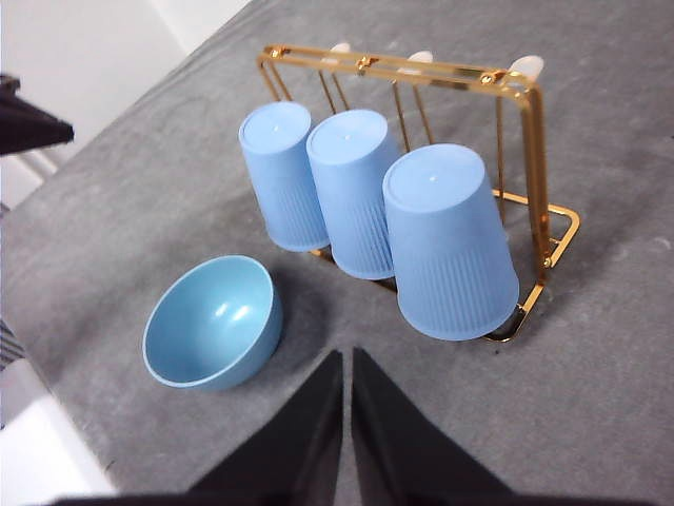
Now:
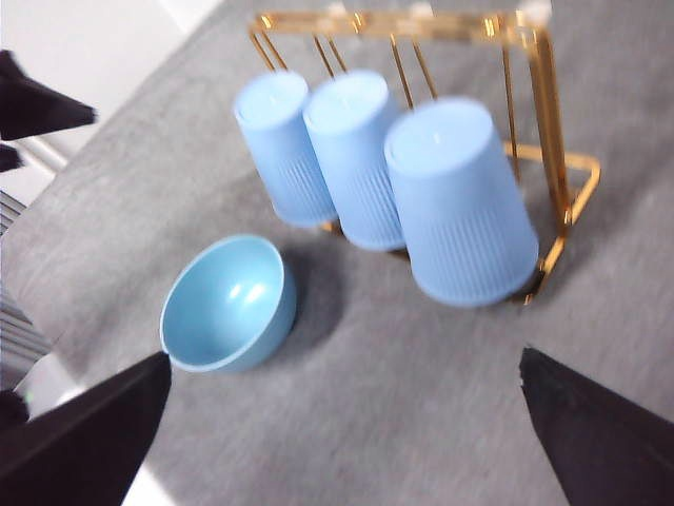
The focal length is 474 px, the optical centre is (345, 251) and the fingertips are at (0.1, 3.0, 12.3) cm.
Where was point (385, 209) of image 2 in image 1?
[378, 241]
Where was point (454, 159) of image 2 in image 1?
[447, 200]
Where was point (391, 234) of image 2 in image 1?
[381, 265]
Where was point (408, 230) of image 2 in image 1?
[398, 263]
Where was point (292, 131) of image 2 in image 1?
[292, 158]
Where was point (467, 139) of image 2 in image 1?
[460, 182]
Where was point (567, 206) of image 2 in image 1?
[547, 250]
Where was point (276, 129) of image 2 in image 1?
[277, 155]
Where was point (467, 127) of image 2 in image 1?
[461, 170]
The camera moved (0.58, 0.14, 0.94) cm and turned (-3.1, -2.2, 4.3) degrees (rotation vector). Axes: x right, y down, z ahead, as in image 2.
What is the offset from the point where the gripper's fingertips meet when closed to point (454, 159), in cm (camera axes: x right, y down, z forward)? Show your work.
Match in image 1: (447, 200)
Lens distortion: small
With the camera's turn undone = (447, 200) rotated by (3.1, 2.2, -4.3) degrees = (462, 165)
Disparity in x = 462 - 454 = 8 px, too small to triangulate
Depth by eye ≈ 23.0 cm
Right of the camera = (x - centre x) · depth / focal length = (454 - 345) · 23.0 / 474 = 5.3 cm
Down from the camera = (y - centre y) · depth / focal length = (159 - 251) · 23.0 / 474 = -4.5 cm
From the fingertips = (right, down, depth) - fingertips = (5.3, -4.5, 23.0) - (0.1, 3.0, 12.3) = (5.2, -7.5, 10.7) cm
Between the fingers? no
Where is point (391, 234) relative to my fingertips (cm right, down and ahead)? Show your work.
Match in image 1: (381, 265)
Lens distortion: small
With the camera's turn undone = (381, 265) rotated by (3.1, 2.2, -4.3) degrees = (399, 236)
Disparity in x = 399 - 391 = 8 px, too small to triangulate
Depth by eye ≈ 34.2 cm
Right of the camera = (x - centre x) · depth / focal length = (391 - 345) · 34.2 / 474 = 3.3 cm
Down from the camera = (y - centre y) · depth / focal length = (234 - 251) · 34.2 / 474 = -1.2 cm
From the fingertips = (right, down, depth) - fingertips = (3.3, -1.2, 34.2) - (0.1, 3.0, 12.3) = (3.2, -4.2, 21.9) cm
Between the fingers? no
